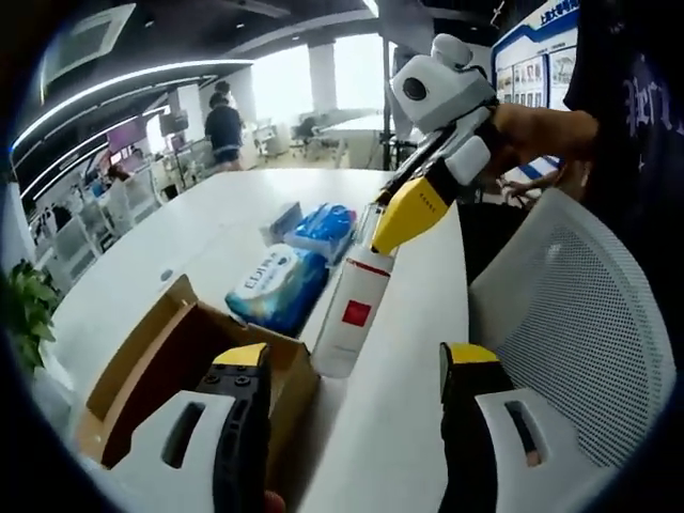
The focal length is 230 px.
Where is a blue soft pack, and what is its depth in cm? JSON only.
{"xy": [276, 296], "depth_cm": 26.8}
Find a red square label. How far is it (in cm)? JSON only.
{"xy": [357, 312], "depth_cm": 13.4}
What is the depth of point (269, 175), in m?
0.88
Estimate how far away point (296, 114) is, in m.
4.39
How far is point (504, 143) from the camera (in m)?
0.15
